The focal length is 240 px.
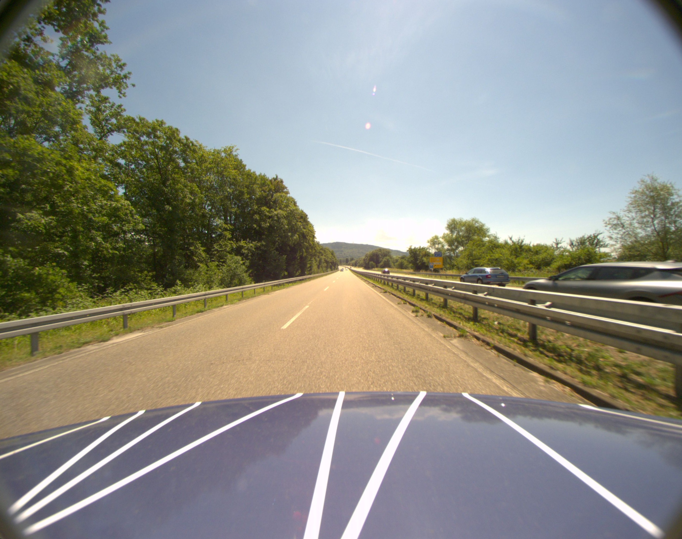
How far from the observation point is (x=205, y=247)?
25.4 metres

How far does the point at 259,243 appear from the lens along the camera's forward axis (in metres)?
28.7

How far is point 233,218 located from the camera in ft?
105

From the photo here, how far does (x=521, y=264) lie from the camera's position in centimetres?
2345

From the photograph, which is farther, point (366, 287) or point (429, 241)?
point (429, 241)

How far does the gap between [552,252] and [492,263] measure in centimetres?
951

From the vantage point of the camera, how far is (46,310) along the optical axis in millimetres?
8070

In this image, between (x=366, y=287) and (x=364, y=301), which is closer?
(x=364, y=301)

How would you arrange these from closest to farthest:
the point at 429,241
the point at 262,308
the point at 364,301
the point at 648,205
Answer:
the point at 262,308, the point at 364,301, the point at 648,205, the point at 429,241

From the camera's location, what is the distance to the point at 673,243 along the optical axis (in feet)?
47.3

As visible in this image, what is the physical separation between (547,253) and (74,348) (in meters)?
31.2

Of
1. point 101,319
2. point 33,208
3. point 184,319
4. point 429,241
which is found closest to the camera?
point 101,319

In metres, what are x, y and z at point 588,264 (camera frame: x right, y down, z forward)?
(19.47, -0.65, 18.93)

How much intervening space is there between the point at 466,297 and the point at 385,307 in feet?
11.1

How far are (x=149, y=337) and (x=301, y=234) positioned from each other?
1219 inches

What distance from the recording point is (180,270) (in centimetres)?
1976

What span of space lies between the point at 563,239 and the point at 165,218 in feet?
125

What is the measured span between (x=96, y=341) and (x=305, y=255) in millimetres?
39356

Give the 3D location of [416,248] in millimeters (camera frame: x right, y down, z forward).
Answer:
(20987, -6614, 67414)

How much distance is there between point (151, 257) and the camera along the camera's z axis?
27.0m

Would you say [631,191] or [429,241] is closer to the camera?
[631,191]

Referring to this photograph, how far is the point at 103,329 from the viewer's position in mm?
7876

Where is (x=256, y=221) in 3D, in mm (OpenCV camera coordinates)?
(-12362, -7220, 34572)
